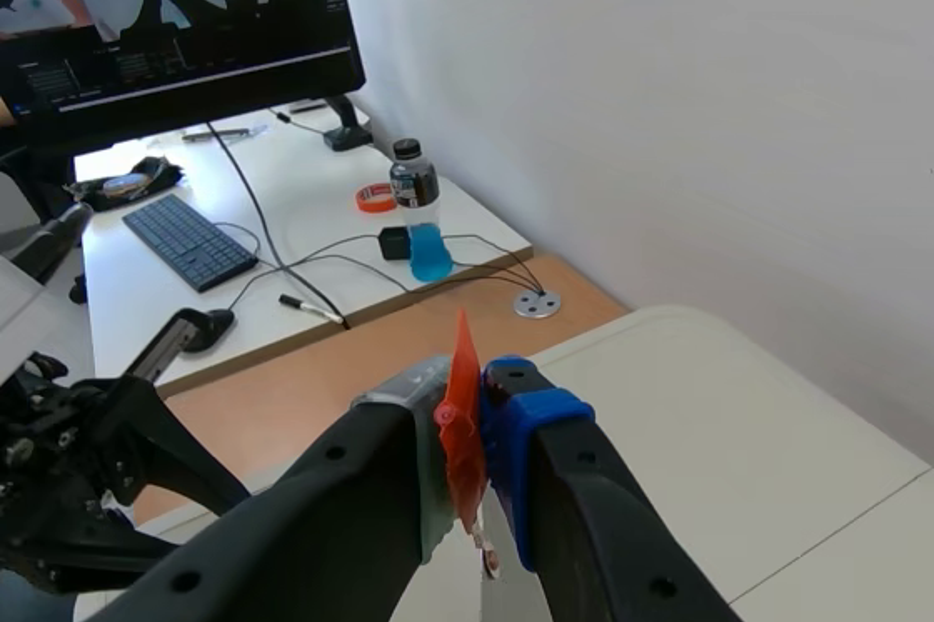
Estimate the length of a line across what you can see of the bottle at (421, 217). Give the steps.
Real span ≈ 22.8 cm
Edge pixels: (406, 139), (434, 281)
Span in the image = √((434 − 406)² + (281 − 139)²) = 145 px
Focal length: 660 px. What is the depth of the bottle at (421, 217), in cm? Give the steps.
Distance = focal length × real span / span in the image = 660 × 22.8 / 145 = 103.8 cm
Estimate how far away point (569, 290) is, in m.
1.034
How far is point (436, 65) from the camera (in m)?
1.248
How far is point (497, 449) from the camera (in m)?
0.113
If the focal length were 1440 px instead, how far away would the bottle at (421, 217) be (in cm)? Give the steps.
Distance = focal length × real span / span in the image = 1440 × 22.8 / 145 = 226.4 cm
